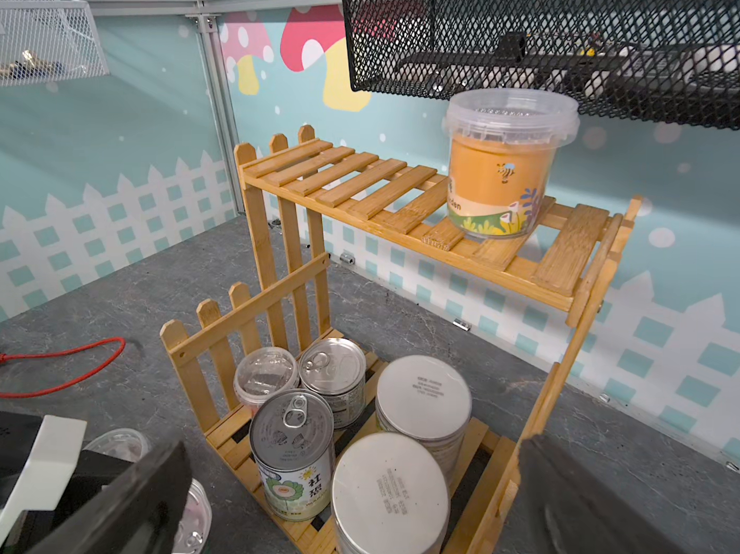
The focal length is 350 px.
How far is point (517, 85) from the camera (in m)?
0.28
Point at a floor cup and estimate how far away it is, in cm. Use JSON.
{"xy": [509, 126], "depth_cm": 17.3}
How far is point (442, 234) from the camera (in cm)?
22.2
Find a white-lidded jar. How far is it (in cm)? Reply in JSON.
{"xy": [389, 488], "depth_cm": 25.7}
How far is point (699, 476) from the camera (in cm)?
37.6
